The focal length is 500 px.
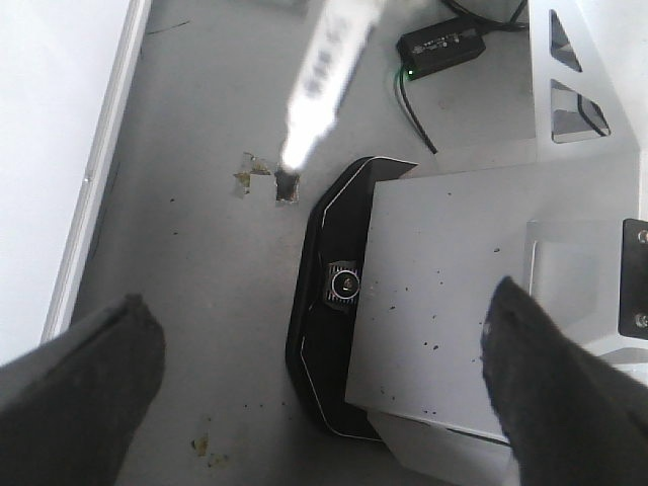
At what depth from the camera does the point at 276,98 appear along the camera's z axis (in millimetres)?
1051

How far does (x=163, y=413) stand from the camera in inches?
36.50

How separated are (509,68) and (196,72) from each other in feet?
2.289

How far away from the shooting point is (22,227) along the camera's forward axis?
11.99 inches

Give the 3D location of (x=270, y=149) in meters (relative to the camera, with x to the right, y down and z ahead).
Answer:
(-0.112, -0.148, 1.031)

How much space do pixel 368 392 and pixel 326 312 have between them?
0.185 metres

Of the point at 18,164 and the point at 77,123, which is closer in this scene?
the point at 18,164

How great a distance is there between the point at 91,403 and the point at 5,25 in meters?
0.283

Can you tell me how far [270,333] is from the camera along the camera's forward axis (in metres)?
0.977

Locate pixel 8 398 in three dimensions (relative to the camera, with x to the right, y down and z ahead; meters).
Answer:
(-0.041, 0.023, 0.065)

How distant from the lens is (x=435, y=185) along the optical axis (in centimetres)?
71.1

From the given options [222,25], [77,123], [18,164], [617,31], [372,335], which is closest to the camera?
[18,164]

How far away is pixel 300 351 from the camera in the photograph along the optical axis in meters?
0.904

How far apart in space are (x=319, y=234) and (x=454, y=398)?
0.443 m

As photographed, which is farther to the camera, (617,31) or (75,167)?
(617,31)

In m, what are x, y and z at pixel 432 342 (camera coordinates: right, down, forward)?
(0.138, 0.156, 0.635)

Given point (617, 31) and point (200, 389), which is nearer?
point (617, 31)

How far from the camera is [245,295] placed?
97.7 centimetres

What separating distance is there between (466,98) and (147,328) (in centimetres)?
111.5

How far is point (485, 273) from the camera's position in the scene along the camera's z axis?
0.576 metres

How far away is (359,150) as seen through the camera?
106.3 cm

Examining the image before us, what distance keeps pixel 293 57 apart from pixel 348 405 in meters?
0.712

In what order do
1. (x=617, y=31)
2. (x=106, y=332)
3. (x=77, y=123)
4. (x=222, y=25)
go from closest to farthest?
(x=106, y=332) → (x=77, y=123) → (x=617, y=31) → (x=222, y=25)
